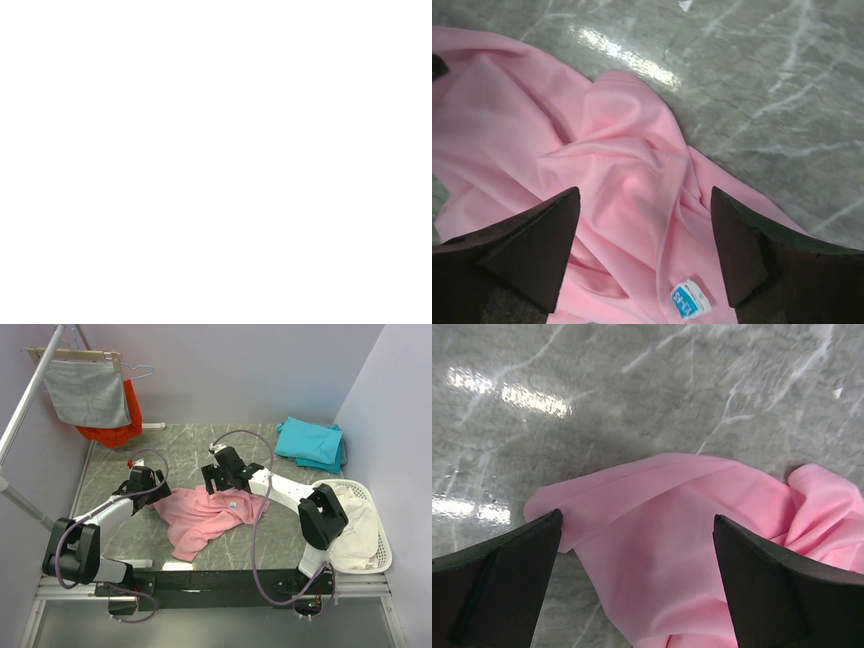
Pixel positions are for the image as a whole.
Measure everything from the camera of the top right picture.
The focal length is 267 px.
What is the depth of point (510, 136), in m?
0.237
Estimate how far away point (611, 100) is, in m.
0.202
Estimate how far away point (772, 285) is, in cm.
7.0
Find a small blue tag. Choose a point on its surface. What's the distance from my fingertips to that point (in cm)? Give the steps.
Where the fingertips would meet: at (643, 193), depth ~ 14.9 cm
Small blue tag: at (688, 300), depth ~ 19.0 cm
Ahead = object depth - fingertip depth = 19.0 - 14.9 = 4.1 cm
Right of the fingertips ~ 3.1 cm
Down from the fingertips ~ 8.2 cm
Straight-line distance = sqrt(ahead**2 + right**2 + down**2) = sqrt(4.1**2 + 3.1**2 + 8.2**2) = 9.7 cm
